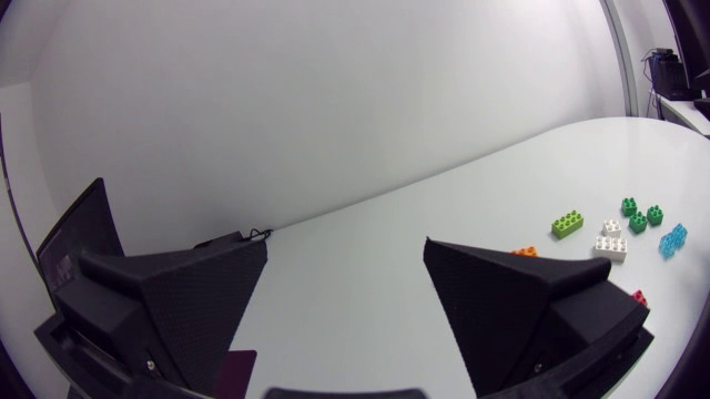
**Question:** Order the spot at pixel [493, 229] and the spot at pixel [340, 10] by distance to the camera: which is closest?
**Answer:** The spot at pixel [493, 229].

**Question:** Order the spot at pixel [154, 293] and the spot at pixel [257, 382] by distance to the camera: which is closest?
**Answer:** The spot at pixel [154, 293].

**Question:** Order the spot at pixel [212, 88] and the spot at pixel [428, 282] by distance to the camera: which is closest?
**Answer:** The spot at pixel [428, 282].

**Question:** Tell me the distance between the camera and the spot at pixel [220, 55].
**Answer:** ~68.4 centimetres.

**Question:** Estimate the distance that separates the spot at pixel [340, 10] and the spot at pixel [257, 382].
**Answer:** ~91.3 centimetres.

